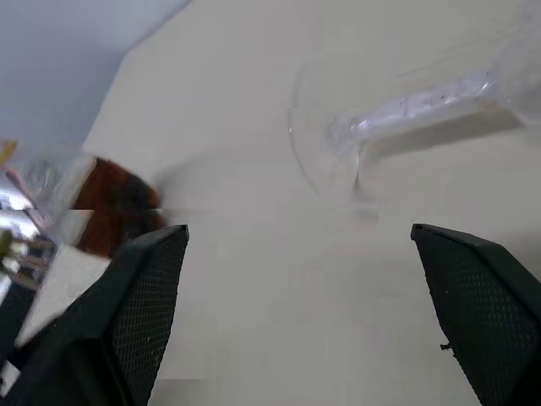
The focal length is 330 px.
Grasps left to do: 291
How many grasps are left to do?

There are 291 grasps left to do.

What is the true 3D distance from the point at x=101, y=203 to the spot at pixel x=157, y=293? [millimeters] Reply in plain English.

The distance from the point at x=101, y=203 to the spot at pixel x=157, y=293 is 268 millimetres.

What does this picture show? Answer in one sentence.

A wrist or hand-held camera looks past two black gripper fingers at a pale surface, with a clear stemmed glass lying on its side and a blurry clear and reddish-brown object at the left.

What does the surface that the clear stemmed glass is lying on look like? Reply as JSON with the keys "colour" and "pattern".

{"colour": "off-white", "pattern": "plain"}

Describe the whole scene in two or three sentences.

A clear stemmed glass lies on its side on a pale, plain surface at the upper right. At the left edge is a blurry item that looks partly clear and partly reddish-brown, with some cluttered shapes beside it. Two black gripper fingers with textured inner faces reach in from the bottom corners.

